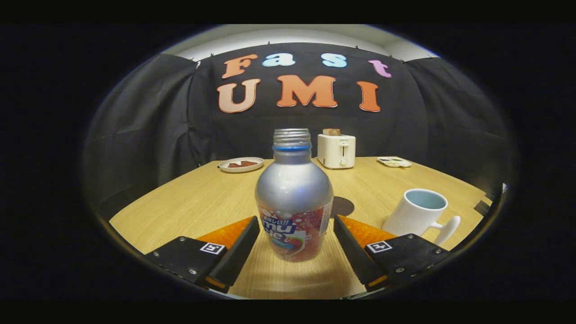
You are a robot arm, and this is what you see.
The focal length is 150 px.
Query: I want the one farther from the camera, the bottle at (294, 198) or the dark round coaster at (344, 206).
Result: The dark round coaster
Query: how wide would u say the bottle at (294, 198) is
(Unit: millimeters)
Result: 65 mm
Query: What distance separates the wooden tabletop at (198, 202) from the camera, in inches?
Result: 11.4 in
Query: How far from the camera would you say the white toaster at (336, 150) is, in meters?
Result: 0.512 m
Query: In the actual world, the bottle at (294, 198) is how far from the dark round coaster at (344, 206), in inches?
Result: 7.9 in
